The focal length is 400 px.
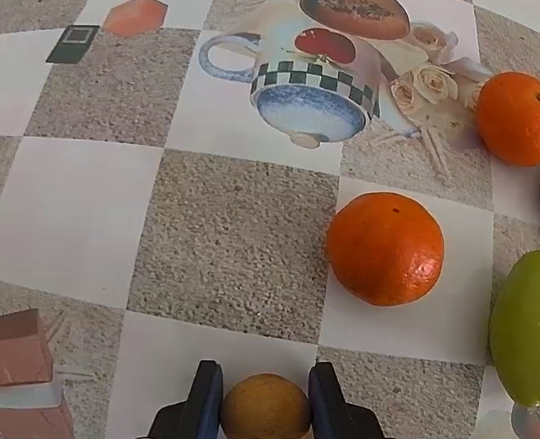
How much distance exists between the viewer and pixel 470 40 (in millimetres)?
172

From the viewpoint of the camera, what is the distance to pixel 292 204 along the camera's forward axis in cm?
14.2

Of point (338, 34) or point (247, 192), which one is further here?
point (338, 34)

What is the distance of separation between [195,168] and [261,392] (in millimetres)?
83

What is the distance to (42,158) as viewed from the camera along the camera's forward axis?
0.143 metres

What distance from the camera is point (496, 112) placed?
13.5 cm

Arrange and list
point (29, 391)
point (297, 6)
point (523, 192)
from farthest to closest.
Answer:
point (297, 6) → point (523, 192) → point (29, 391)

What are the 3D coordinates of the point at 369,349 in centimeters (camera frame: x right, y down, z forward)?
(3.4, 4.4, 12.8)

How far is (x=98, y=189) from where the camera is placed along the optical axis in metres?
0.140

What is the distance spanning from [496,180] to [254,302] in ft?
0.369

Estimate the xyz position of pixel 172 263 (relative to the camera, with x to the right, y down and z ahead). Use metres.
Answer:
(-0.033, 0.015, 0.133)

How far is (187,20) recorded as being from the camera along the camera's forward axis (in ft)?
0.543

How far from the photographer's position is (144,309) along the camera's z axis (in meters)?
0.128

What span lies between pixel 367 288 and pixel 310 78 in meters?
0.092

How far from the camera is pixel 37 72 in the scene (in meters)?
0.156

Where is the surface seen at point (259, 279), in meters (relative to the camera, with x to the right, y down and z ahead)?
(-0.003, 0.020, 0.134)

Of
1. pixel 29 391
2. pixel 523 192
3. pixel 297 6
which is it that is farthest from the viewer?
pixel 297 6

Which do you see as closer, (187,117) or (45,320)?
(45,320)

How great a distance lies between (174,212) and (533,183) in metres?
0.153

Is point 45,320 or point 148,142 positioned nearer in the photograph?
point 45,320

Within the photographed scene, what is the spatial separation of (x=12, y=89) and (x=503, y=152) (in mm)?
215

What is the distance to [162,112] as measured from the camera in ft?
0.495

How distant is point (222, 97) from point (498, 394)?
0.158 meters
